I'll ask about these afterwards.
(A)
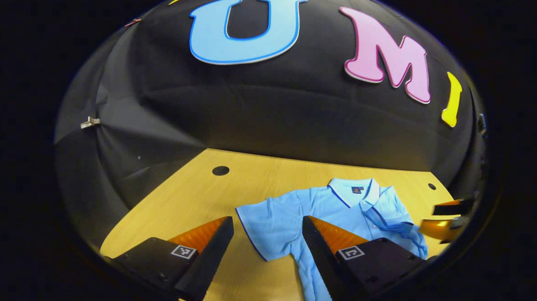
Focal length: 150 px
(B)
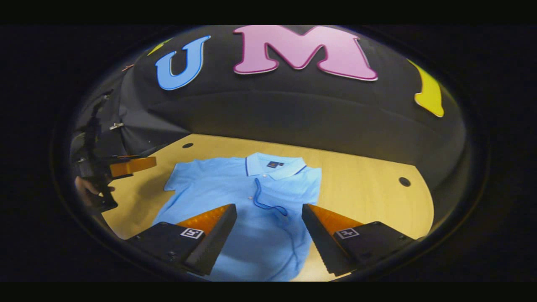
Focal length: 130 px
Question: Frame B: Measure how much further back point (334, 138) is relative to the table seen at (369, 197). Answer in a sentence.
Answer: The extra depth of point (334, 138) over the table seen at (369, 197) is 14.2 centimetres.

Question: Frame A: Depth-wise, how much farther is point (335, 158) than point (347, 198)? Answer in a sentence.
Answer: The depth gap between point (347, 198) and the farther point (335, 158) is 10.0 centimetres.

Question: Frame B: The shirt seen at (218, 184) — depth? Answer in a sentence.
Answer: The shirt seen at (218, 184) sits 31.4 centimetres from the camera.

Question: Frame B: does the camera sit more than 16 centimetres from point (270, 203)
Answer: yep

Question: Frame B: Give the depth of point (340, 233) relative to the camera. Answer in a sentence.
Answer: Point (340, 233) appears at a camera distance of 6.6 centimetres.

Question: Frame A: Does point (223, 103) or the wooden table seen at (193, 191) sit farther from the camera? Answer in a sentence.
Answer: Of point (223, 103) and the wooden table seen at (193, 191), the one with the larger depth is point (223, 103).

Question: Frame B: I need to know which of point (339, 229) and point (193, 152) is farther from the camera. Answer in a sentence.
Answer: Of the pair point (339, 229) and point (193, 152), the one farther out is point (193, 152).

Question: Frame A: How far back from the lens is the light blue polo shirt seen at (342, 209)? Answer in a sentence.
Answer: The depth of the light blue polo shirt seen at (342, 209) is 28.7 centimetres.

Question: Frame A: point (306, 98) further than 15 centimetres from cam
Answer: yep

